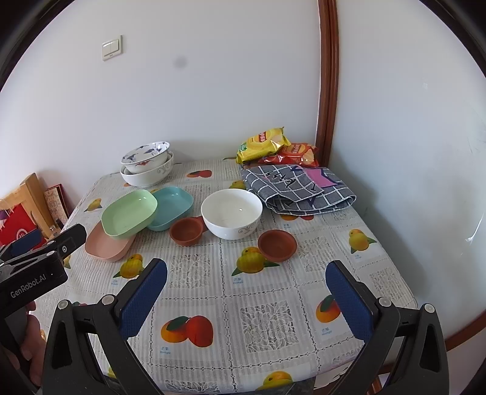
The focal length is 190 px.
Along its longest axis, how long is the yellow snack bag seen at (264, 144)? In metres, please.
0.167
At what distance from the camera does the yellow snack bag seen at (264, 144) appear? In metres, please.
0.570
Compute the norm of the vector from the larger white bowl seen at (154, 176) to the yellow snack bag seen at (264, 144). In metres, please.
0.353
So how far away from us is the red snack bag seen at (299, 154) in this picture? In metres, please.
0.565
